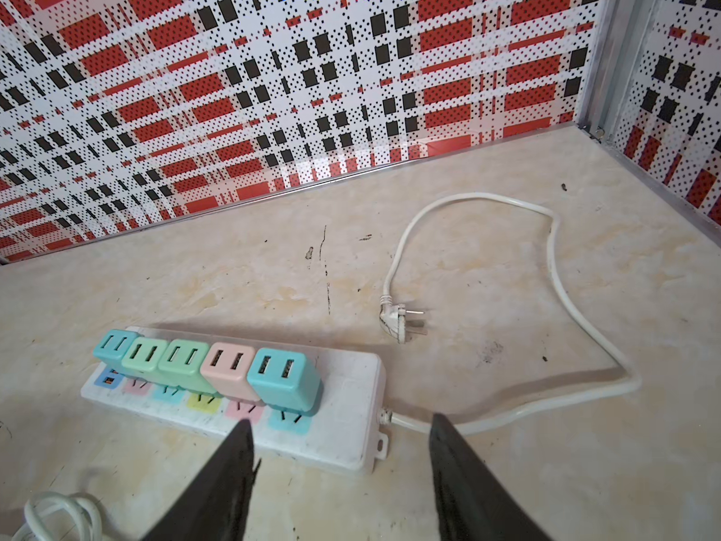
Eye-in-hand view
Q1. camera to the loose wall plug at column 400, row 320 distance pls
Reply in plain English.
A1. Approximately 261 mm.

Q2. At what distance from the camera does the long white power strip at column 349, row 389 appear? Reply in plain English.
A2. Close to 229 mm.

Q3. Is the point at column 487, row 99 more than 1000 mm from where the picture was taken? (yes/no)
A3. no

